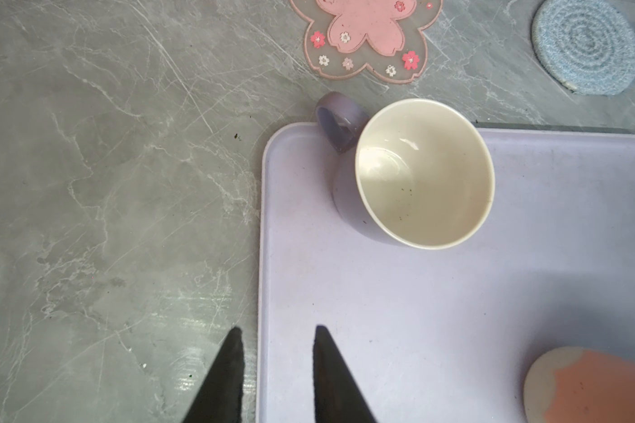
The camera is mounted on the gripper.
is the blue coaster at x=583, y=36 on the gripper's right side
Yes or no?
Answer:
yes
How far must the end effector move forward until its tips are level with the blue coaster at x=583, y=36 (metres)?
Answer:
I'd say 0.260 m.
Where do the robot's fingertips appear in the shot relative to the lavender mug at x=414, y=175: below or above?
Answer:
In the shot, the robot's fingertips are below the lavender mug at x=414, y=175.
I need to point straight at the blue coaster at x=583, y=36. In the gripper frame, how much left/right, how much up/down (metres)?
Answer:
You'd move 0.307 m right and 0.064 m up.
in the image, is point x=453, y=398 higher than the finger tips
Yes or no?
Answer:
No.
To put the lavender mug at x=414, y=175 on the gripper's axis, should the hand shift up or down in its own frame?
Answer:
Move the gripper down.
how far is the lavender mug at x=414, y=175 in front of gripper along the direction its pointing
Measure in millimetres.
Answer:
169 mm ahead.
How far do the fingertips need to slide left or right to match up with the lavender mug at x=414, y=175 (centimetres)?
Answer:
It comes to 11.9 cm right.
